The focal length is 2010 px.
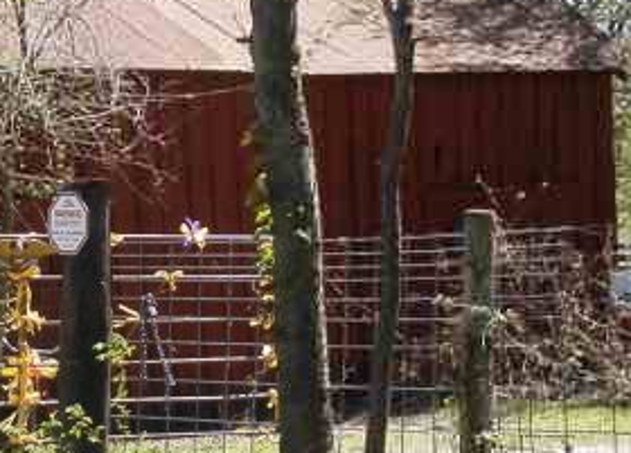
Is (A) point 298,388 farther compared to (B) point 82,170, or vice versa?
(B) point 82,170

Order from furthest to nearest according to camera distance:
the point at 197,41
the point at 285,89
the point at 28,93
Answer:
1. the point at 197,41
2. the point at 28,93
3. the point at 285,89

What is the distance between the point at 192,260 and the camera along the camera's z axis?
19.8 meters

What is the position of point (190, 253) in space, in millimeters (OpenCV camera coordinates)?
(-1124, 243, 18087)

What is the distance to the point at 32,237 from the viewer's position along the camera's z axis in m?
15.5

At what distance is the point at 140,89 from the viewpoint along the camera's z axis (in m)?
20.4

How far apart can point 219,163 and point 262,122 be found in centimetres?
1331

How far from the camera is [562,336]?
904 cm

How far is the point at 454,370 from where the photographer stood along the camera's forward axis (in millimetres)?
8298

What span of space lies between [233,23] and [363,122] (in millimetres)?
1890

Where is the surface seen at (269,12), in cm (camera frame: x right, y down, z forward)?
(-18, -83, 782)

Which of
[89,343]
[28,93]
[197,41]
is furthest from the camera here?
[197,41]

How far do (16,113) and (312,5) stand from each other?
6075 mm

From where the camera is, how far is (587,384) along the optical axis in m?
9.57

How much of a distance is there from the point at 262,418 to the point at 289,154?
443 inches

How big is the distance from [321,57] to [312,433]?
14.4 m

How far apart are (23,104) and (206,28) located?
4.17 metres

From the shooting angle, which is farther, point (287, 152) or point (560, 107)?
point (560, 107)

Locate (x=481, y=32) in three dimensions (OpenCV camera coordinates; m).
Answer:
(1.99, -2.33, 24.25)

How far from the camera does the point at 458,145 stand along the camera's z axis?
76.8ft

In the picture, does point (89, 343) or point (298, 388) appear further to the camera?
point (89, 343)

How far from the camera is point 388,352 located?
24.6 feet

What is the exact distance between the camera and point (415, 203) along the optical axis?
23.1 meters
